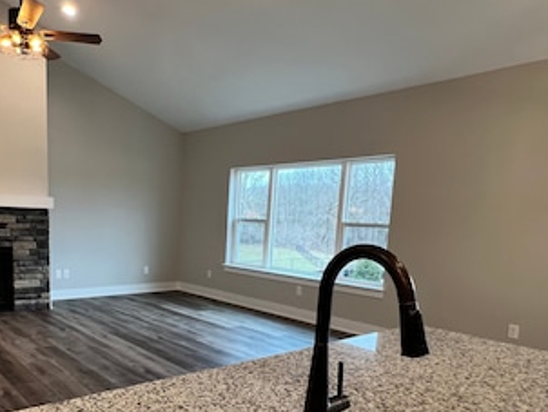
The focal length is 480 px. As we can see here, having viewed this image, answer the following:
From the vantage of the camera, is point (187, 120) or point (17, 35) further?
point (187, 120)

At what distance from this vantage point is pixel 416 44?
4.43 metres

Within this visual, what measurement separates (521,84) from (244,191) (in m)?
3.48

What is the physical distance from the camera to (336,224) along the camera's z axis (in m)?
5.78

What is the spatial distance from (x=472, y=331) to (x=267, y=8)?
3298mm

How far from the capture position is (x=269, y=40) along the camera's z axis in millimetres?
4772

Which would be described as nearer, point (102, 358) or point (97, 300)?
point (102, 358)

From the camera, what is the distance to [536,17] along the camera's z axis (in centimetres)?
390

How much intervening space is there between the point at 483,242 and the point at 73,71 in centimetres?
521

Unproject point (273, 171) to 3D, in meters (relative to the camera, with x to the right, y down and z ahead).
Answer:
(-0.07, -0.39, 6.50)

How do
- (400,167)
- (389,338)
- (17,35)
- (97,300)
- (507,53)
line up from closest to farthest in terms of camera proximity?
(389,338)
(17,35)
(507,53)
(400,167)
(97,300)

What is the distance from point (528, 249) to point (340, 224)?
6.39ft

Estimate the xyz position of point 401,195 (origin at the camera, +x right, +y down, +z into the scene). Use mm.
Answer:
(1195, -50, 5101)

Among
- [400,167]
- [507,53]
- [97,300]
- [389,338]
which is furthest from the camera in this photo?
[97,300]

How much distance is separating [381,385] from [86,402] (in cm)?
73

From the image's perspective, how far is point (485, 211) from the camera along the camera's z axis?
179 inches

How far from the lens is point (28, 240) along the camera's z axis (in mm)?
5373

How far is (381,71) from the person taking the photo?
16.2ft

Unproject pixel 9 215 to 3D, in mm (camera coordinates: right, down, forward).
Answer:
(-3073, 103, 5244)

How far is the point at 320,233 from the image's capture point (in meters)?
6.00

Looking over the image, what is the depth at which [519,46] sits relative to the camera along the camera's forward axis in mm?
4246

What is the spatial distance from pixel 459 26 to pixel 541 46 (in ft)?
2.02
